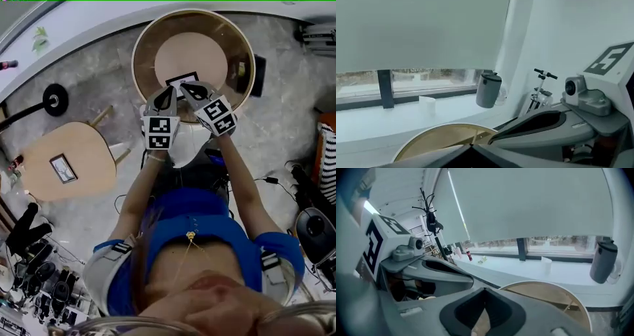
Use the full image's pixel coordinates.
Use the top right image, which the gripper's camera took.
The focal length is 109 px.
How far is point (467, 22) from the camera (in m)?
0.730
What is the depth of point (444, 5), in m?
0.586
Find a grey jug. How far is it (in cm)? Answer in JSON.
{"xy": [488, 89], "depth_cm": 94.0}
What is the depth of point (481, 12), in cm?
75.4
